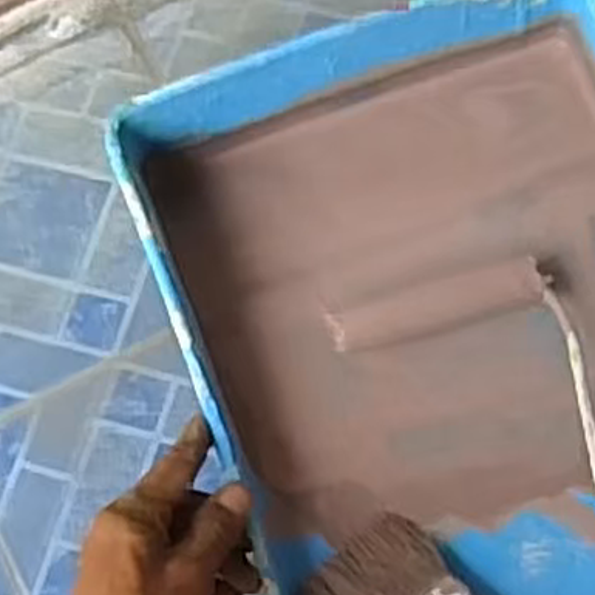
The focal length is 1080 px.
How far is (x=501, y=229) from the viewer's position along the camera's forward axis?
1.973ft

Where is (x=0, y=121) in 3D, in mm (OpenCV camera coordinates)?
(-178, -105, 676)

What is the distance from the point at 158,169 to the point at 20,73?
0.410ft

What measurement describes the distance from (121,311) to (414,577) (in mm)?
233

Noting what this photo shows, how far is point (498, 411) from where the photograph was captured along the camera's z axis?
556mm

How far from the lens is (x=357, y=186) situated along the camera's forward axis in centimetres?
62.7

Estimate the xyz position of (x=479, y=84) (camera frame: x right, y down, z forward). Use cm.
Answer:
(10.7, -12.3, 63.6)

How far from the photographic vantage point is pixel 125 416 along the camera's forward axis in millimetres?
604

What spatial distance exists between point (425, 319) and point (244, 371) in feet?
0.332

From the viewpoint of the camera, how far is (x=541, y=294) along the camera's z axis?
1.806 ft

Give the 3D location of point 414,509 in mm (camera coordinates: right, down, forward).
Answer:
(60, 108, 541)

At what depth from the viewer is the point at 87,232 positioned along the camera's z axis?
648 mm

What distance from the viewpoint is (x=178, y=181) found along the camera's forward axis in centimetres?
62.4

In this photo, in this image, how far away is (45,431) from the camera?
1.982 feet

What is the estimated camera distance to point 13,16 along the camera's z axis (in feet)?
2.287

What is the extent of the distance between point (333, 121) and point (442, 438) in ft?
0.667

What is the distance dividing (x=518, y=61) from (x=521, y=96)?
0.022 metres

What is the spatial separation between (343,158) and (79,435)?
8.58 inches
